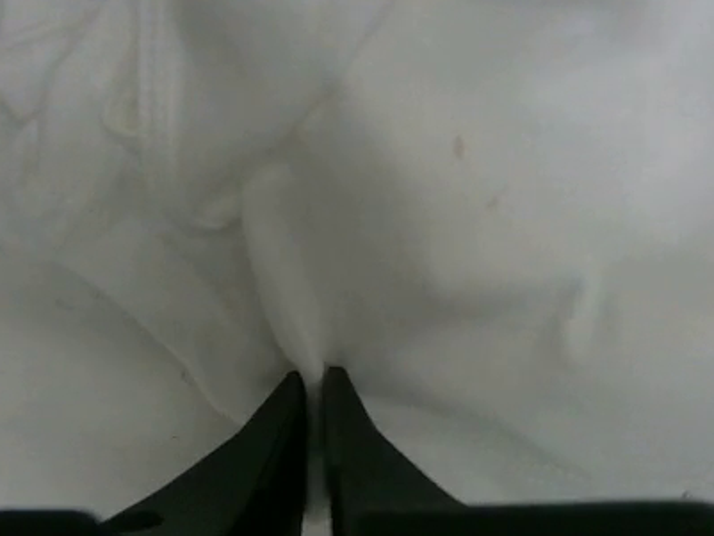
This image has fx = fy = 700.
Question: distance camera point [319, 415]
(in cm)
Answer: 11.6cm.

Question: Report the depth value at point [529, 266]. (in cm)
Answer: 13.5cm.

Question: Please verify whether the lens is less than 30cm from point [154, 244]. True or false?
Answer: True.

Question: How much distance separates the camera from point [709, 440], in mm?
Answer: 142mm.

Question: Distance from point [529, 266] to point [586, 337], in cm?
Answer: 1.8cm.

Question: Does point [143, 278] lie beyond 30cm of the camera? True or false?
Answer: False.

